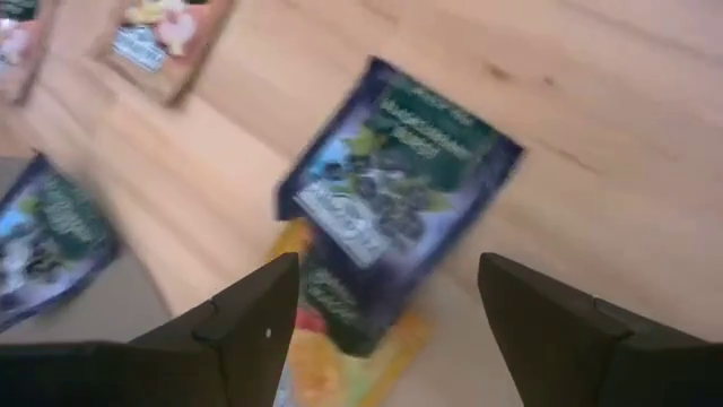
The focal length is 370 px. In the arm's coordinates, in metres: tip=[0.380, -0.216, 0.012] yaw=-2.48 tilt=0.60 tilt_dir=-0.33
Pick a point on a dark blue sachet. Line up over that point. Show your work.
Dark blue sachet: pixel (395, 157)
Spot straight below the gripper: (401, 266)
Offset right in the image: about -0.003 m
Offset up in the image: about 0.037 m
Image right, in the arm's axes = (cos(yaw), sin(yaw)) = (cos(-2.48), sin(-2.48)) = (-0.789, -0.614)
Image up, in the arm's axes = (-sin(yaw), cos(yaw)) = (0.614, -0.789)
Move = offset right * image right + offset up * image up = -0.003 * (-0.789, -0.614) + 0.037 * (0.614, -0.789) = (0.025, -0.027) m
Goal = tip + move = (0.380, -0.216) + (0.025, -0.027) = (0.405, -0.243) m
Length of the move = sqrt(0.025^2 + (-0.027)^2) = 0.037 m
Lined up before moving (within 0.02 m)? 0.037 >= 0.02, so no
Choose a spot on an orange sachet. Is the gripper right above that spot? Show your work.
Orange sachet: pixel (322, 366)
Spot straight below the gripper: (401, 266)
Offset right in the image: about -0.030 m
Offset up in the image: about -0.035 m
Image right, in the arm's axes = (cos(yaw), sin(yaw)) = (cos(-2.48), sin(-2.48)) = (-0.789, -0.614)
Image up, in the arm's axes = (-sin(yaw), cos(yaw)) = (0.614, -0.789)
Move = offset right * image right + offset up * image up = -0.030 * (-0.789, -0.614) + (-0.035) * (0.614, -0.789) = (0.002, 0.046) m
Goal = tip + move = (0.380, -0.216) + (0.002, 0.046) = (0.382, -0.170) m
Length of the move = sqrt(0.002^2 + 0.046^2) = 0.046 m
Lined up (within 0.02 m)? 0.046 >= 0.02, so no
